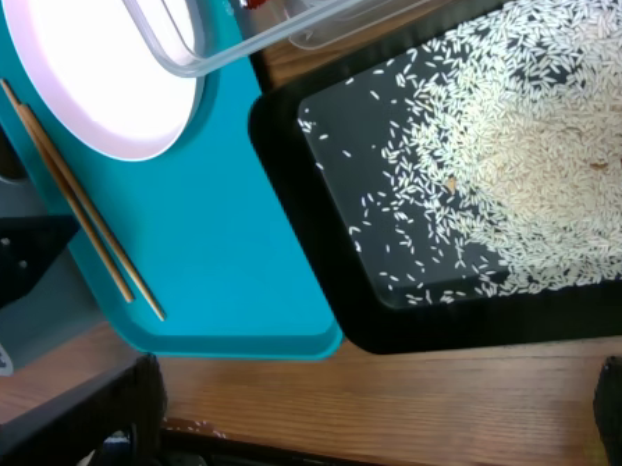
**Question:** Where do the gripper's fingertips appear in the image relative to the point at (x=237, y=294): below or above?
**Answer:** below

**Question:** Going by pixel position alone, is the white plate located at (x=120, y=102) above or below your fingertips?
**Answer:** above

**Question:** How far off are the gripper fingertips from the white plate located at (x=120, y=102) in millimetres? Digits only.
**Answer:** 355

